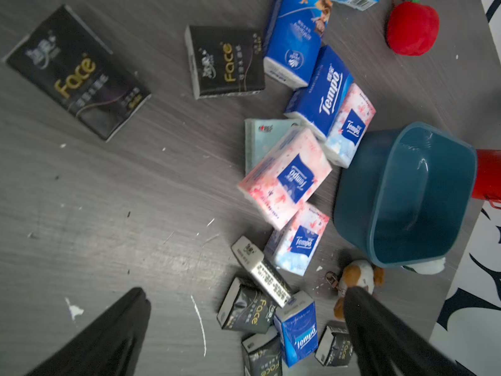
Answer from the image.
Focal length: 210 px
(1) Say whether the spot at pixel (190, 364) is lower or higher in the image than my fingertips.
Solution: lower
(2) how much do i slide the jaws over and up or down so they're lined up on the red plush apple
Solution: 8.2 inches right, 5.1 inches up
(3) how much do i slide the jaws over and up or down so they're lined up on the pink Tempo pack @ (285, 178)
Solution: 1.4 inches right, 0.5 inches up
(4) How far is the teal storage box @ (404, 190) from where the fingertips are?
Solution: 14.8 inches
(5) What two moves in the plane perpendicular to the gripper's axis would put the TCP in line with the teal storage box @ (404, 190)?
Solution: 10.7 inches right, 3.2 inches down
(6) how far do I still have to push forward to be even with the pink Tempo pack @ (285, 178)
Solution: 3.6 inches
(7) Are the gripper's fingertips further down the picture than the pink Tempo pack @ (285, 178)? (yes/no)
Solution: yes
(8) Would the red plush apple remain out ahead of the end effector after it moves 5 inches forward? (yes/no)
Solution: yes
